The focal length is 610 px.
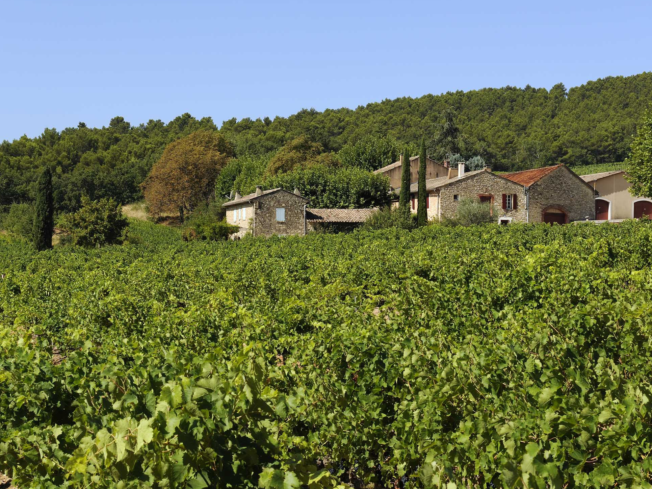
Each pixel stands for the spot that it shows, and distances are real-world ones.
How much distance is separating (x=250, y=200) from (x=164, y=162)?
2665 cm

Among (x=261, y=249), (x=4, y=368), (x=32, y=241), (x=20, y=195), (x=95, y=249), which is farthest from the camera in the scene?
(x=20, y=195)

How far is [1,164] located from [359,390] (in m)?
85.5

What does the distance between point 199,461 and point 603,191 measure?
4976cm

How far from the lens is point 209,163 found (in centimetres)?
7063

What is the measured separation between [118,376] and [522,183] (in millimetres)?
44865

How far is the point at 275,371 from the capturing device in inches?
175

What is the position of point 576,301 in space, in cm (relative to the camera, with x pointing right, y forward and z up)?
(332, 804, -75)

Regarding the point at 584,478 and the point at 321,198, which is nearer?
the point at 584,478

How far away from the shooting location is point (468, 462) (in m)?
3.85

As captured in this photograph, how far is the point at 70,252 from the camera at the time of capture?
28614mm

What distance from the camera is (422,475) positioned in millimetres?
2779

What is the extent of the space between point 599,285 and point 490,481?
15.9 feet

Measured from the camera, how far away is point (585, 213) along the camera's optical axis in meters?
46.6

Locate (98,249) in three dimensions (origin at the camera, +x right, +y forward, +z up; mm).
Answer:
(-11087, 29936, -244)

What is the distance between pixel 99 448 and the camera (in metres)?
2.87

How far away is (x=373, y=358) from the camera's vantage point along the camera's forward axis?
16.4ft

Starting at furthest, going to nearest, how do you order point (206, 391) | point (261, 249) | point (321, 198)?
point (321, 198) > point (261, 249) > point (206, 391)

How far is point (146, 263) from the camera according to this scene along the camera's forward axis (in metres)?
16.9

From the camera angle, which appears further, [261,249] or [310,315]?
[261,249]

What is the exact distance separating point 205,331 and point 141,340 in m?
0.70

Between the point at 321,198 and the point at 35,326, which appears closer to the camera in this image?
the point at 35,326

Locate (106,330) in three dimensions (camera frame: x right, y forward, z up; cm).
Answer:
(-287, 800, -112)
